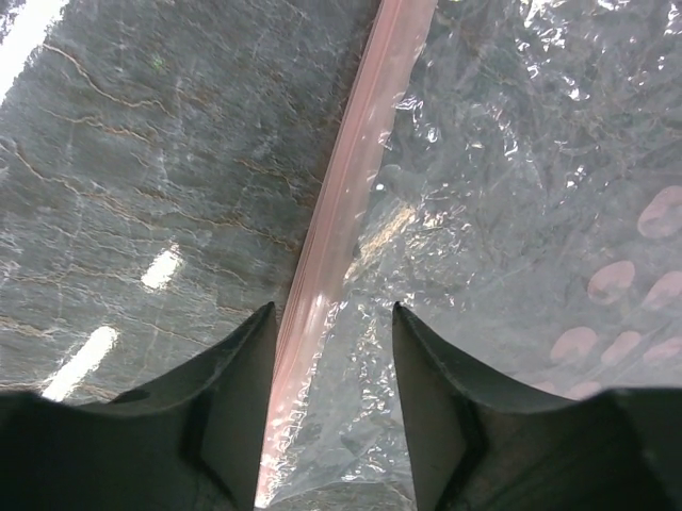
From the camera, how far is pixel <591, 118>? (Unit: metres) Digits only.
0.16

Tell me how far into the scene the zipper at <353, 182> sits, measured from the camera. (Unit: metres) Digits only.
0.15

Assess if pixel <253, 28> is at a larger distance from the camera than pixel <459, 135>. (Y/N)
N

Estimate the camera's range to pixel <114, 261>. (Unit: metres) Digits only.
0.14

Please report the distance between the lens and pixel <336, 52>. (Unit: metres) Digits only.
0.13

Pixel <282, 139> is how far from the camera? (Unit: metres) Digits only.
0.13

I want to know how far pixel <117, 20> is from the camera. (Unit: metres) Digits only.
0.11

